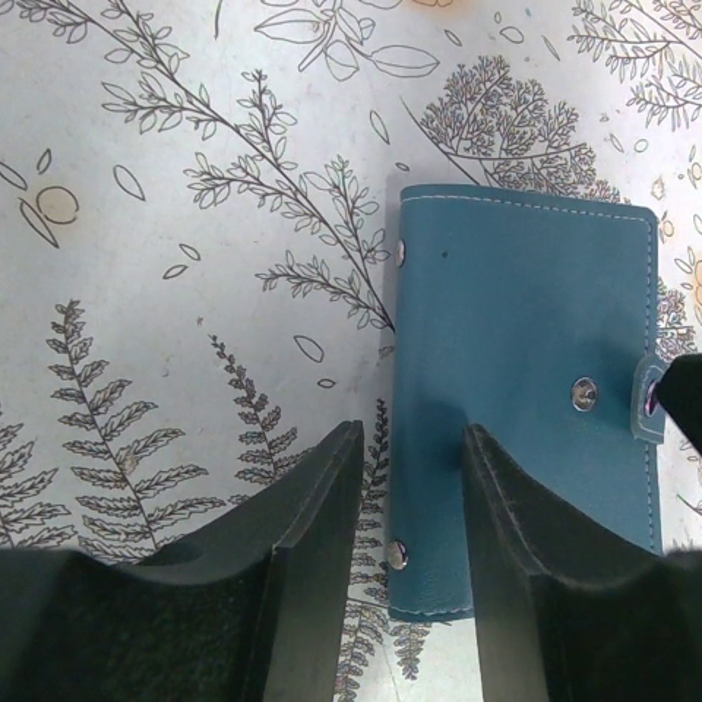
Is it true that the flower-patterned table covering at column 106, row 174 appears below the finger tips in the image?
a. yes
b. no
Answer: b
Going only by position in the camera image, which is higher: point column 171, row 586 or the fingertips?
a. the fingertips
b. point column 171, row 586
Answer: a
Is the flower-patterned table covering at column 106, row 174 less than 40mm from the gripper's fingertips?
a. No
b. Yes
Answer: a
